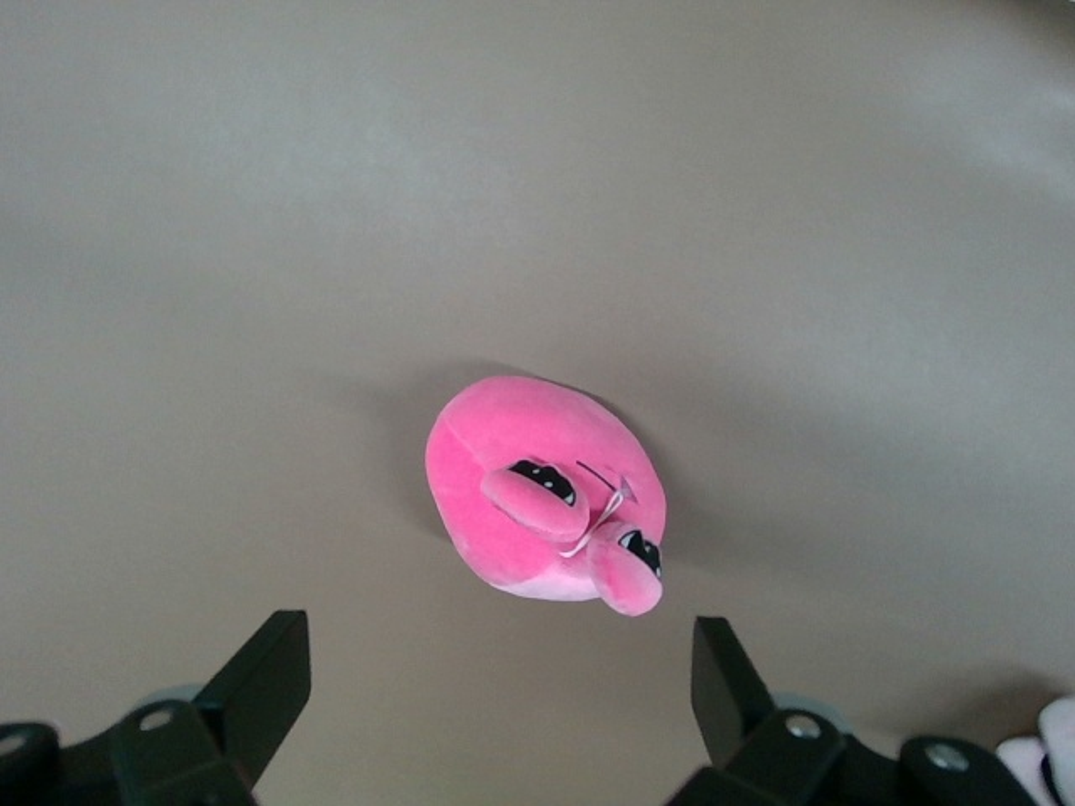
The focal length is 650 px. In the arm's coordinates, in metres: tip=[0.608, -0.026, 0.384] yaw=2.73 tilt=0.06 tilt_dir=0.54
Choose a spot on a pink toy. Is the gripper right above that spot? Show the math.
Pink toy: at (543, 482)
Where the gripper would land: (537, 466)
Gap right in the image ≈ 0.003 m
Gap up in the image ≈ -0.007 m
Image right, in the arm's axes = (cos(yaw), sin(yaw)) = (cos(2.73), sin(2.73)) = (-0.916, 0.400)
Image up, in the arm's axes = (-sin(yaw), cos(yaw)) = (-0.400, -0.916)
Move = gap right × image right + gap up × image up = 0.003 × (-0.916, 0.400) + (-0.007) × (-0.400, -0.916) = (0.000, 0.008) m
Goal = tip + move = (0.608, -0.026) + (0.000, 0.008) = (0.608, -0.018) m
Distance to move = √(0.000² + 0.008²) = 0.008 m
Lined up (within 0.02 m)? 0.008 < 0.02, so yes
